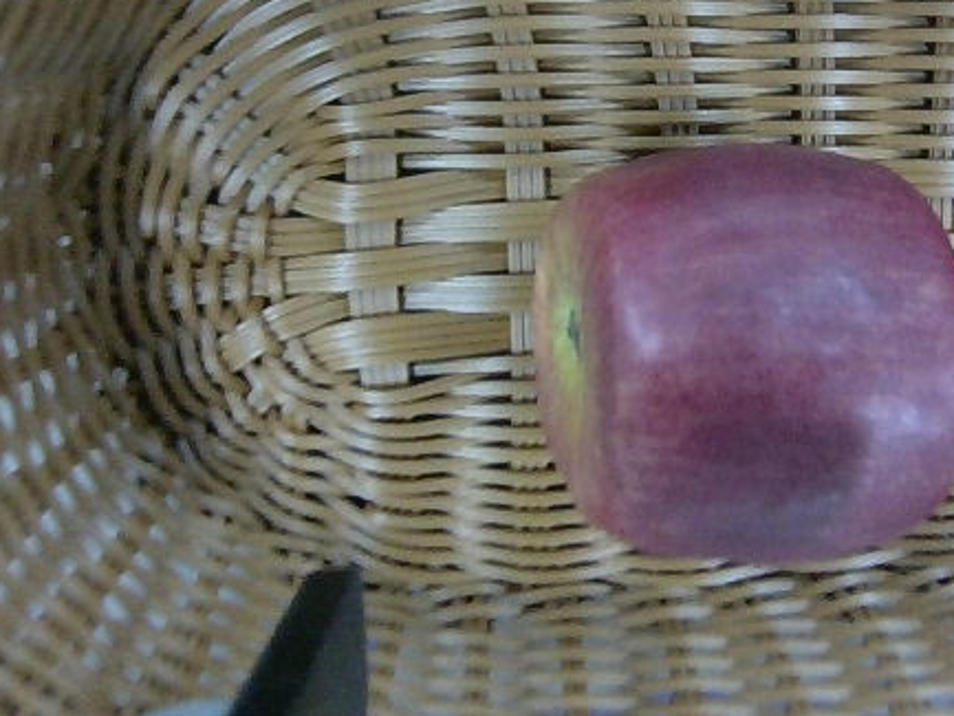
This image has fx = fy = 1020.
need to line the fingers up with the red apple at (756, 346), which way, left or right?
Right
